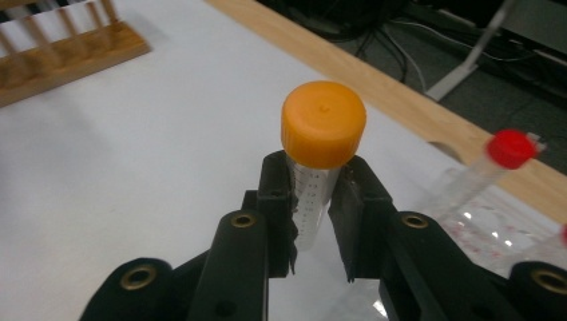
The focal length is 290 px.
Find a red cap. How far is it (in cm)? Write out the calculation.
Position in the image: (511, 149)
Edges: (497, 162), (525, 134)
Size in the image = √((525 − 497)² + (162 − 134)²) = 40 px
Real size ≈ 2.1 cm
Depth = focal length × real size ÷ size in the image = 290 × 2.1 ÷ 40 = 15.2 cm
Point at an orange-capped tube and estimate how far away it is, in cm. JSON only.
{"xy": [324, 111], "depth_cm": 5.7}
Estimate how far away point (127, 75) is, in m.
0.360
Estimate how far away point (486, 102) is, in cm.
134.4
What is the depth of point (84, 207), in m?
0.251
